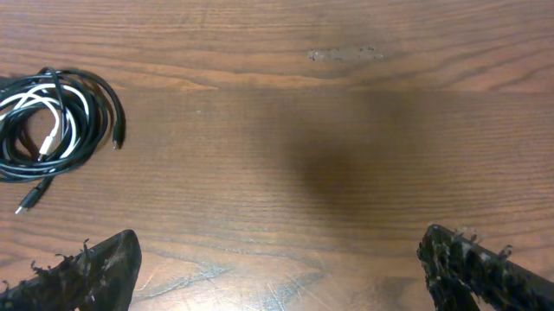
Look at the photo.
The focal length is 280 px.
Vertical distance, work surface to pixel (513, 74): 0.000 m
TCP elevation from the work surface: 0.165 m
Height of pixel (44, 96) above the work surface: 0.027 m
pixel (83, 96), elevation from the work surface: 0.018 m
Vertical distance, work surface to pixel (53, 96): 0.026 m
